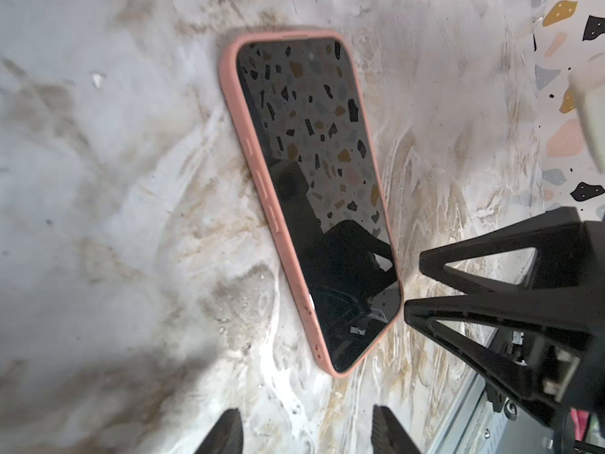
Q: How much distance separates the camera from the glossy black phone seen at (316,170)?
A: About 142 mm from the camera.
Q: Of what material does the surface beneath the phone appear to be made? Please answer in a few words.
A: Marble or marble-patterned material
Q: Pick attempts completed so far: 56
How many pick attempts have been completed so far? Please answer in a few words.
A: 56 pick attempts
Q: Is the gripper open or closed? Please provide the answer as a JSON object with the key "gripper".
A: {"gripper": "open"}
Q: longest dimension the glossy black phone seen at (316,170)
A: I'd guess 152 mm.
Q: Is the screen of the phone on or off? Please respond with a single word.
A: Off
